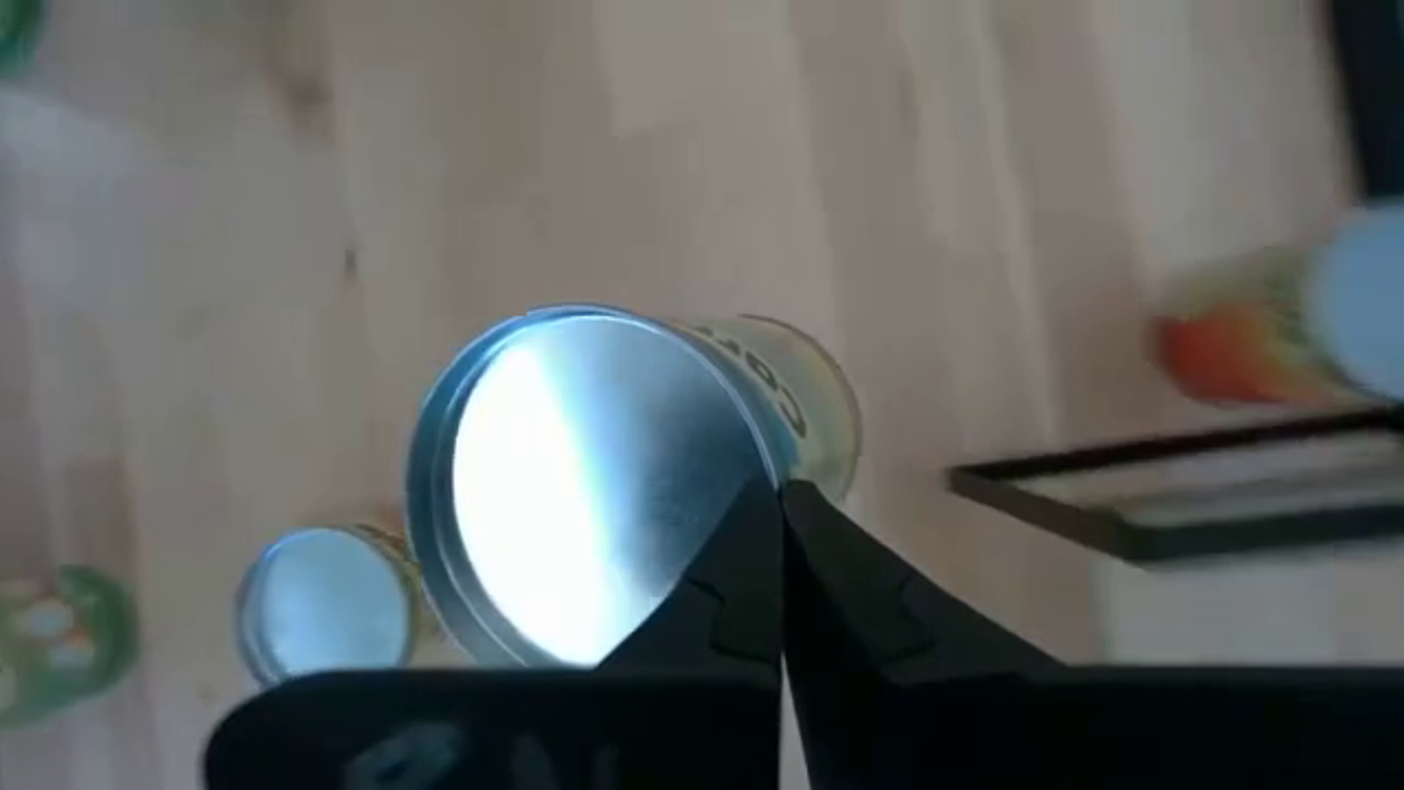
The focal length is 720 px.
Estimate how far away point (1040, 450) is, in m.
0.330
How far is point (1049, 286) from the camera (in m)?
0.332
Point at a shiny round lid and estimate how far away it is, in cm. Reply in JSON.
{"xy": [323, 600], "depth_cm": 26.0}
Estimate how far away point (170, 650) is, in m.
0.367
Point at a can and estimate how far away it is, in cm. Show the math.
Location: (66, 613)
Endpoints: (69, 567), (69, 705)
Apparent size = 705 − 567 = 138 px
Physical size ≈ 6.6 cm
Distance = focal length × physical size ÷ apparent size = 720 × 6.6 ÷ 138 = 34.4 cm
